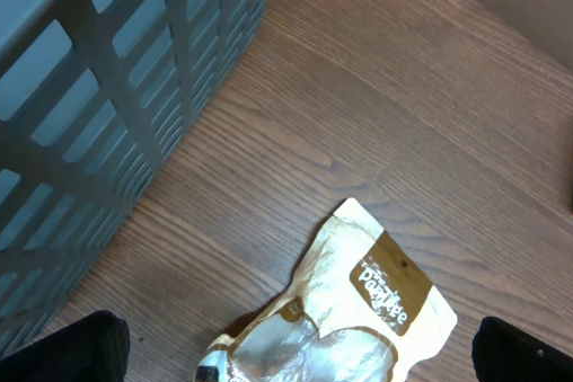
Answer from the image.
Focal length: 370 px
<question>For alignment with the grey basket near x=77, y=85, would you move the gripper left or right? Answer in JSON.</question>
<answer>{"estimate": "left"}</answer>
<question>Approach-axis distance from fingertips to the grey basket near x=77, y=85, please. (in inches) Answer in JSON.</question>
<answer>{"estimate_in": 1.7}</answer>
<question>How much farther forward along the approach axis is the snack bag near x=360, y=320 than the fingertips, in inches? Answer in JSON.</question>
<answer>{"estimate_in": 6.0}</answer>
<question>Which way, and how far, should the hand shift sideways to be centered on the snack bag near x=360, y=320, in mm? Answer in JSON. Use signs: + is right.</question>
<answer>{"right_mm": 51}</answer>
